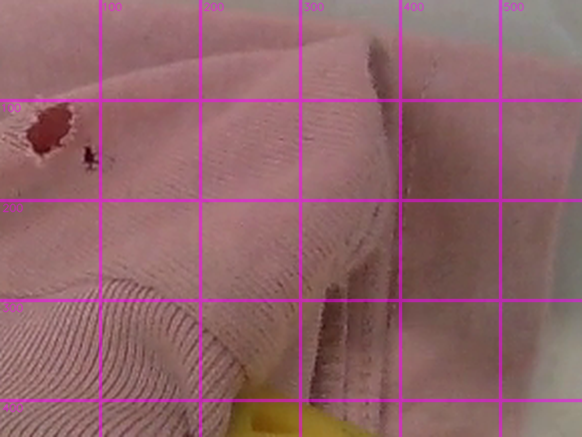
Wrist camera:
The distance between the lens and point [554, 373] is one hundred twenty-two millimetres.
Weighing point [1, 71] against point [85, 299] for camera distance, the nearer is point [85, 299].
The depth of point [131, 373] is eighty millimetres.
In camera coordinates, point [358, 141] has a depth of one hundred ten millimetres.
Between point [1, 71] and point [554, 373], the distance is one hundred five millimetres.
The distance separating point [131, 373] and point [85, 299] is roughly twelve millimetres.
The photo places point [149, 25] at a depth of one hundred twenty-nine millimetres.
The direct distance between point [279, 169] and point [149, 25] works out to thirty-nine millimetres.
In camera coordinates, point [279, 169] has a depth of one hundred ten millimetres.
